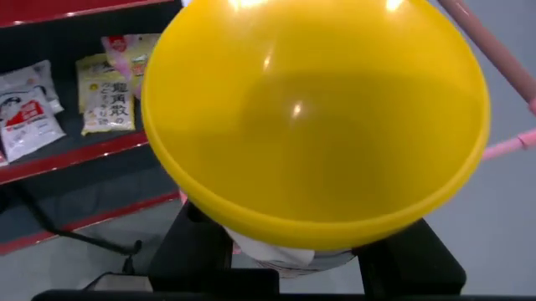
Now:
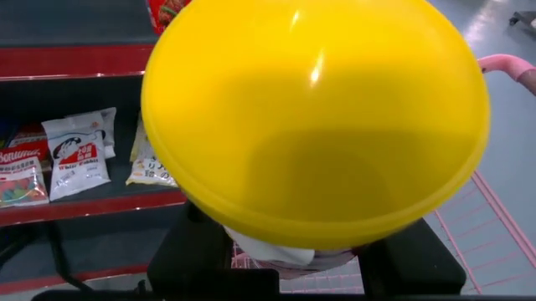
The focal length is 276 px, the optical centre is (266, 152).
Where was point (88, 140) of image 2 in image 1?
[28, 98]
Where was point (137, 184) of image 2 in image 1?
[94, 133]
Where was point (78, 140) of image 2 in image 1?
[18, 100]
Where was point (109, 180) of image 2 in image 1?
[64, 134]
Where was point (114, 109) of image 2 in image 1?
[47, 62]
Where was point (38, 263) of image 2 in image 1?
[22, 224]
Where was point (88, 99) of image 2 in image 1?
[13, 54]
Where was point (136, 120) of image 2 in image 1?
[74, 71]
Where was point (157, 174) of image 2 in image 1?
[110, 121]
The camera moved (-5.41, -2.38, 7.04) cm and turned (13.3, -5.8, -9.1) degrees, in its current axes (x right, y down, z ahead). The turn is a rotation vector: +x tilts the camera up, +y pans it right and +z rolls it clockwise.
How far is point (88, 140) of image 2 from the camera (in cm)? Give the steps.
In image 1: (28, 98)
Lens distortion: small
With the camera's turn undone = (28, 98) rotated by (-13.3, 5.8, 9.1) degrees = (84, 133)
Disparity in y = 133 - 140 = -7 px, too small to triangulate
Depth by eye ≈ 69.9 cm
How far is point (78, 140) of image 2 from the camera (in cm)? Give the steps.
In image 1: (18, 100)
Lens distortion: small
With the camera's turn undone = (18, 100) rotated by (-13.3, 5.8, 9.1) degrees = (76, 134)
Disparity in y = 134 - 140 = -6 px, too small to triangulate
Depth by eye ≈ 69.6 cm
